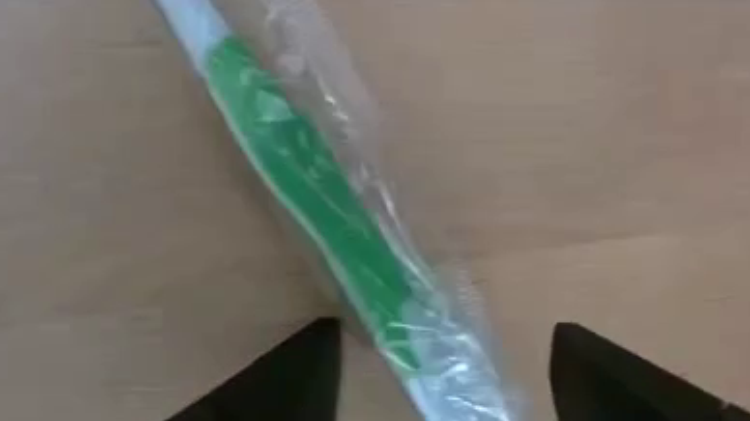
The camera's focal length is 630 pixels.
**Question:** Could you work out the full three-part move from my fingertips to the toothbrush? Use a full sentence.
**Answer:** Along the gripper's own axes, the toothbrush is offset from the fingertips by 0.3 cm to the left, 0.3 cm up and 0.5 cm back.

